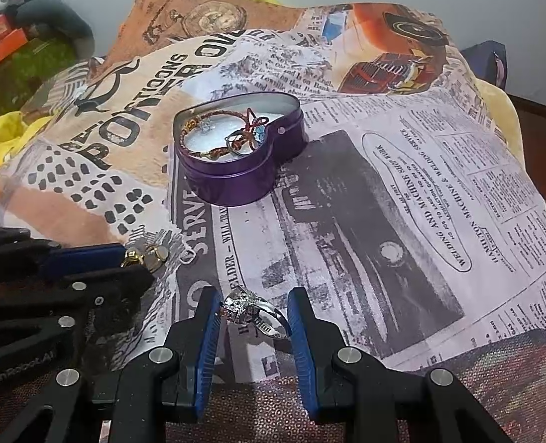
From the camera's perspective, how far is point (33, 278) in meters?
0.131

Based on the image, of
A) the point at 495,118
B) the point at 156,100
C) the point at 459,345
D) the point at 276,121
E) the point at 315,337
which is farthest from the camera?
the point at 495,118

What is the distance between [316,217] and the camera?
0.178 m

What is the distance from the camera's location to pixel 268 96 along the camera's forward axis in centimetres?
23.4

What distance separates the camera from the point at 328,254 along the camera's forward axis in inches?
6.28

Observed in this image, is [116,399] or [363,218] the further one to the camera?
[363,218]

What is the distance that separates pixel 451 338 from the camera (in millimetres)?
118

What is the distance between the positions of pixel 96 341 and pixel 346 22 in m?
0.705

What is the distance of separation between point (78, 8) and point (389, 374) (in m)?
1.911

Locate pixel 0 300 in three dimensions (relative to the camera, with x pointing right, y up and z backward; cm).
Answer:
(-10.8, -3.2, -8.4)

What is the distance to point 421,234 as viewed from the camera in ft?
0.533

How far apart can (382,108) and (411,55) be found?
0.276 m

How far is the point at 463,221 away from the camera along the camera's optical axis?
0.167m

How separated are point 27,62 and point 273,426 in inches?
68.31

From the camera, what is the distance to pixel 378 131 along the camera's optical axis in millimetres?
231

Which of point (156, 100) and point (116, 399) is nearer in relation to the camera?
point (116, 399)

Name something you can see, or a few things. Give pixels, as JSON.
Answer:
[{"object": "silver ring", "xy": [255, 313]}]

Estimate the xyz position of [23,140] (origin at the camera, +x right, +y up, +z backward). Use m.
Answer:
(-0.486, 0.162, -0.440)
